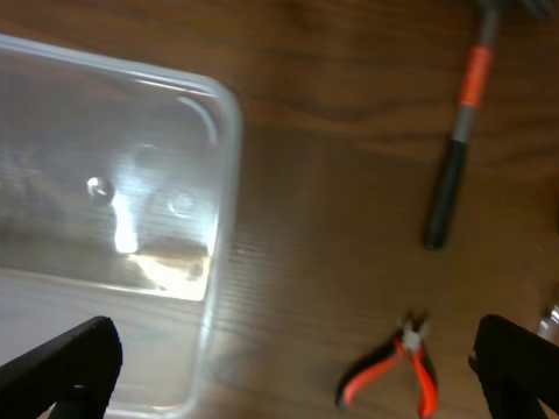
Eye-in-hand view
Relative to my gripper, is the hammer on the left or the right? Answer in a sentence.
To grasp the hammer, the jaws have to slide right.
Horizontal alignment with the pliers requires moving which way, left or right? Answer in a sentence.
The pliers are positioned to the gripper's right.
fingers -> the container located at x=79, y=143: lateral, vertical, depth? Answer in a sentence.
The end effector reaches the container with its fingertips after moving 14 cm left, 0 cm up and 18 cm forward.
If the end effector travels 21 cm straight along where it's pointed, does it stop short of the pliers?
no
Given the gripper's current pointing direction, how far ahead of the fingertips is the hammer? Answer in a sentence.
Counting only the direction the gripper points, the hammer is ahead of the jaw tips by 17 cm.
